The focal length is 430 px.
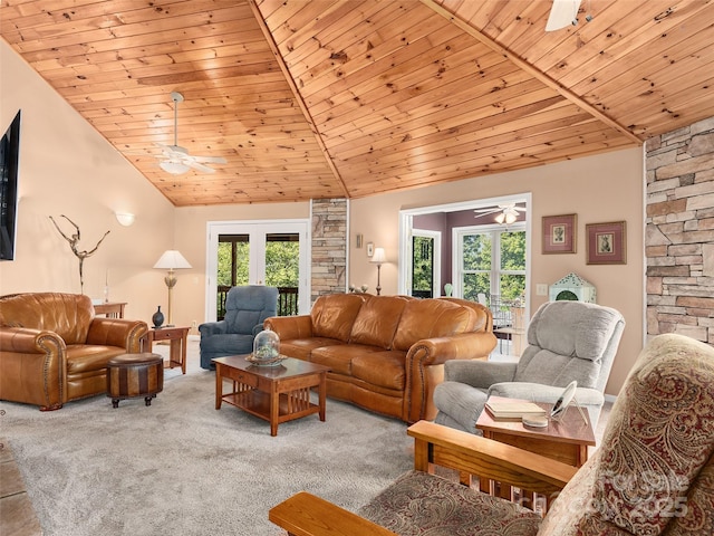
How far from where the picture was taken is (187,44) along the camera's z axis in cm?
427

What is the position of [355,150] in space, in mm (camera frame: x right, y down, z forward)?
(-21, -1458, 5375)

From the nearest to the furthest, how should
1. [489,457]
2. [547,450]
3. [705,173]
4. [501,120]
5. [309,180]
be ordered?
[489,457] → [547,450] → [705,173] → [501,120] → [309,180]

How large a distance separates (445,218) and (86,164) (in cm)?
585

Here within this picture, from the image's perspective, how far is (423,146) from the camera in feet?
16.0

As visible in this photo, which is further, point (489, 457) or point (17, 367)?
point (17, 367)

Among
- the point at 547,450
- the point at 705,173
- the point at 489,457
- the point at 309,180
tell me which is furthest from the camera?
the point at 309,180

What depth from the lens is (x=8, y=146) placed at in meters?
4.99

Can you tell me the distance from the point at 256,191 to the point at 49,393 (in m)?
4.05

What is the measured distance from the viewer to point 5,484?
1.67 metres

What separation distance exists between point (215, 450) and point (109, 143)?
521cm

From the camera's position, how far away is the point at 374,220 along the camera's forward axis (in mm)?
6316

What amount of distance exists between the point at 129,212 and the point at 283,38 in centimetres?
406

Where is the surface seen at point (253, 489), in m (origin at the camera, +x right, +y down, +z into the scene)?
(-0.55, 1.19, 2.32)

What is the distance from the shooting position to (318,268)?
266 inches

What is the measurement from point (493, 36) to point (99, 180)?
18.1ft

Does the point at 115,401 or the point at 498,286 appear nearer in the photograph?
the point at 115,401

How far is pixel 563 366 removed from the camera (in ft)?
8.44

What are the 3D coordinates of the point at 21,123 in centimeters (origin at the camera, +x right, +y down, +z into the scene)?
(-395, -170, 512)

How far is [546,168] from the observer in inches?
178

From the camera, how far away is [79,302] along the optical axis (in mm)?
4441

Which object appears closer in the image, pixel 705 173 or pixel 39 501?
pixel 39 501

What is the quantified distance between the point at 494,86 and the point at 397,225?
2571 mm
